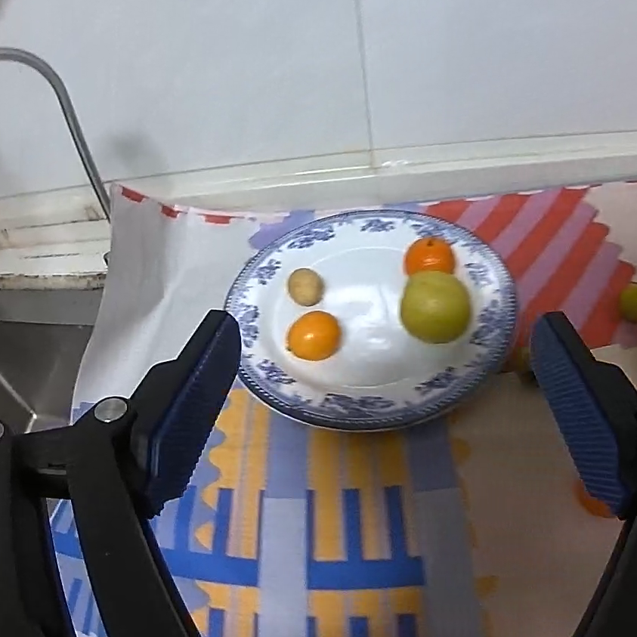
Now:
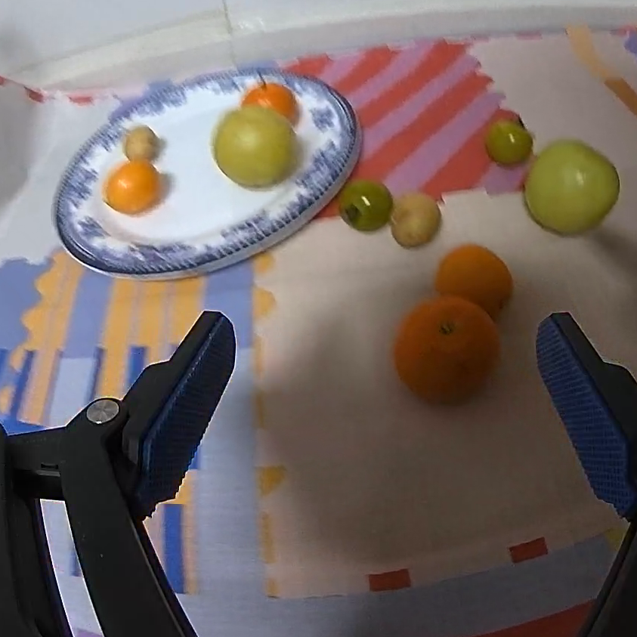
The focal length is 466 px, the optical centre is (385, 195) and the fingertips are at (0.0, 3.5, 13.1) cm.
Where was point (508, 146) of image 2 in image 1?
out of view
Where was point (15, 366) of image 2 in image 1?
[209, 504]
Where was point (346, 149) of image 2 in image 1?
[510, 308]
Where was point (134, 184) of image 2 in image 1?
[319, 335]
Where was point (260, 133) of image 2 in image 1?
[443, 297]
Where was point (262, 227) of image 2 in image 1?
[457, 387]
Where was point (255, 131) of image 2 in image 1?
[439, 295]
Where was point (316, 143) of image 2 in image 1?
[481, 300]
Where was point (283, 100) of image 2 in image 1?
[446, 256]
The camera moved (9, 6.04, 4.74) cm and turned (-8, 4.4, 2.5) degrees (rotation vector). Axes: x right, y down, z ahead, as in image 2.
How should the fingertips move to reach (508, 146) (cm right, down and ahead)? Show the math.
Same point in image 1: out of view, so can't triangulate
Estimated depth ≈ 27.0 cm
Right of the camera ≈ 7.3 cm
Down from the camera ≈ -2.9 cm
From the fingertips = (right, down, depth) - fingertips = (7.3, -2.9, 27.0) - (0.0, 3.5, 13.1) = (7.3, -6.4, 13.9) cm
Between the fingers? no
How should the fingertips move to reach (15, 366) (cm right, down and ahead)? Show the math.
Same point in image 1: (209, 504)
Lens distortion: too large to triangulate
Estimated depth ≈ 18.1 cm
Right of the camera ≈ -20.2 cm
Down from the camera ≈ 9.3 cm
From the fingertips = (right, down, depth) - fingertips = (-20.2, 9.3, 18.1) - (0.0, 3.5, 13.1) = (-20.2, 5.8, 5.0) cm
Between the fingers? no
